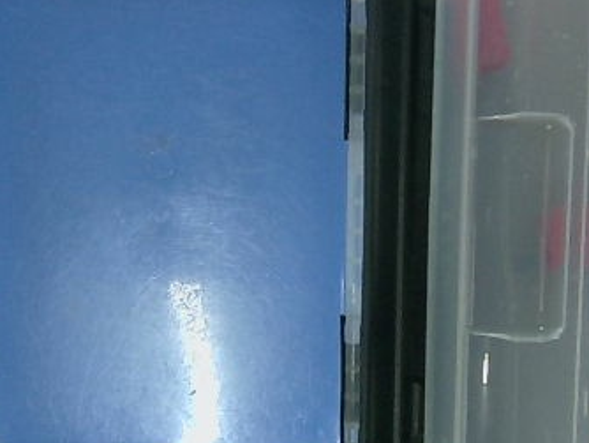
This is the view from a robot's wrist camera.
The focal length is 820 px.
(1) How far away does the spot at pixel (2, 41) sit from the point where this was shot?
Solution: approx. 19.5 inches
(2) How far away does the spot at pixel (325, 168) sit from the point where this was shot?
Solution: approx. 18.8 inches
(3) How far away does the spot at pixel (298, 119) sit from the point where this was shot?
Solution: approx. 18.9 inches
